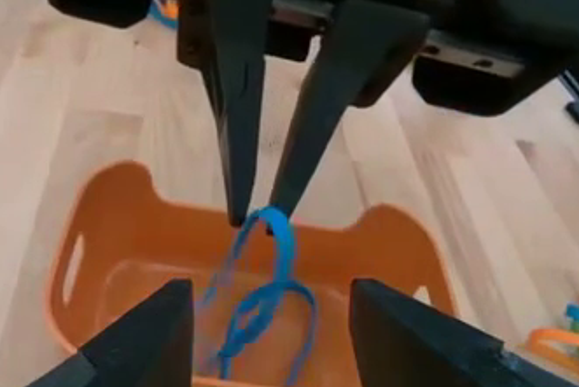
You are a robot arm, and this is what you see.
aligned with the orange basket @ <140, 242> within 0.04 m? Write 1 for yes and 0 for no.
0
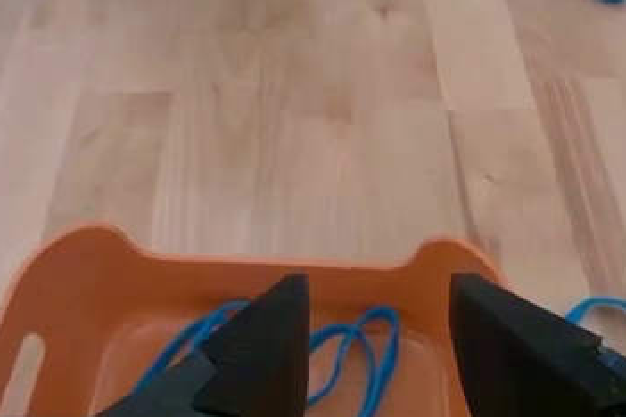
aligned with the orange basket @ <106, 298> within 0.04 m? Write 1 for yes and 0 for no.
0
